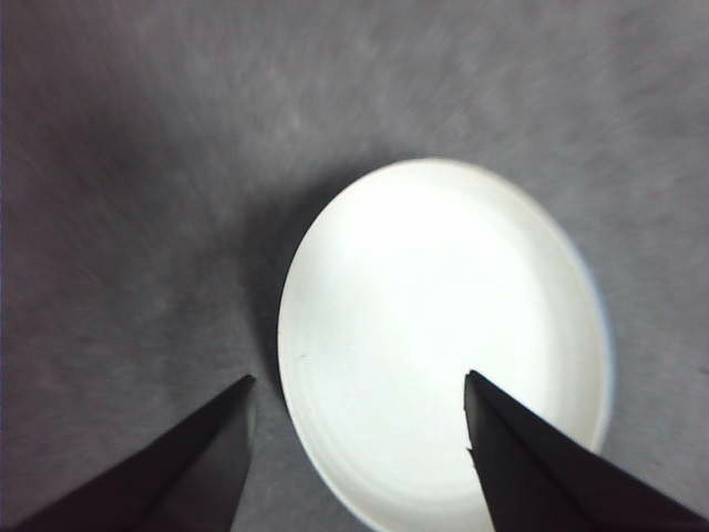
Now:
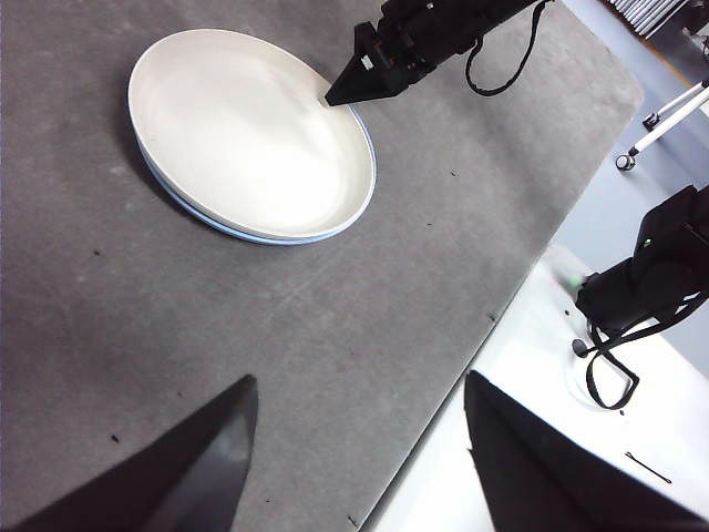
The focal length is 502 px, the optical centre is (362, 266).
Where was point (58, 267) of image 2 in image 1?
out of view
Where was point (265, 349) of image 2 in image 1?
out of view
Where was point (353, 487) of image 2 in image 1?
out of view
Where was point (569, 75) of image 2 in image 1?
out of view
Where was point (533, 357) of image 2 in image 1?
out of view
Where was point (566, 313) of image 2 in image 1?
out of view
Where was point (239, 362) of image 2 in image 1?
out of view
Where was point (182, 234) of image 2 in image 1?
[314, 494]
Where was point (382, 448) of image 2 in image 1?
out of view
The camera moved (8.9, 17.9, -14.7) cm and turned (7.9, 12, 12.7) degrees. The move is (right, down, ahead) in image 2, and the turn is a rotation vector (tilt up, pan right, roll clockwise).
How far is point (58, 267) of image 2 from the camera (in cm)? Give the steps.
Same point in image 1: out of view, so can't triangulate
Estimated depth ≈ 32.4 cm
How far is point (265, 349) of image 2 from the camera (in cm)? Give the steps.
Same point in image 1: out of view, so can't triangulate
Estimated depth ≈ 36.3 cm
